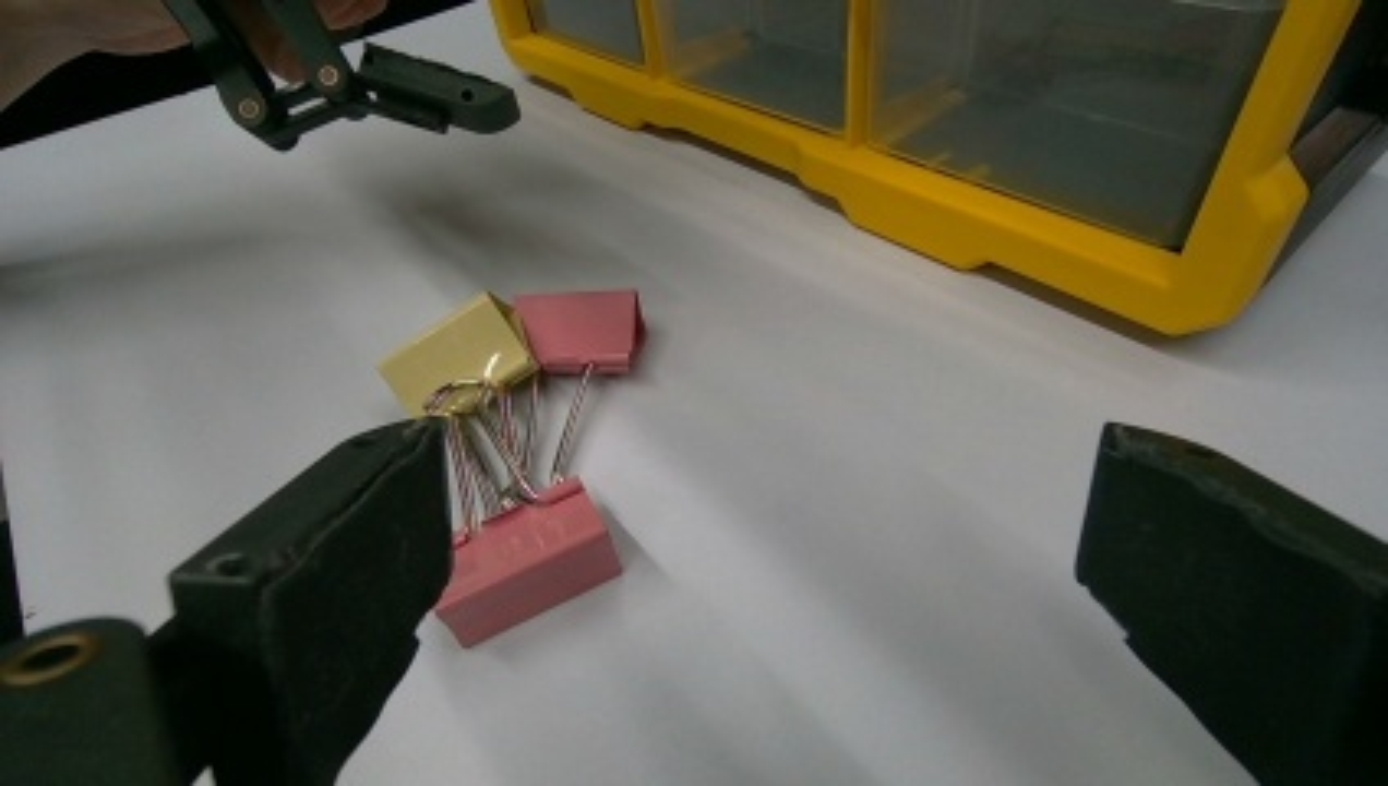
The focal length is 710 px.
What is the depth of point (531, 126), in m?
0.379
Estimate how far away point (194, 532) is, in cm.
20.7
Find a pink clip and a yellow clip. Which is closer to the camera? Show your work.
Pink clip: pixel (538, 558), depth ~ 16.4 cm
Yellow clip: pixel (469, 348), depth ~ 21.2 cm
Depths: 16.4 < 21.2
Closer: pink clip
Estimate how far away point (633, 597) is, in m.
0.172
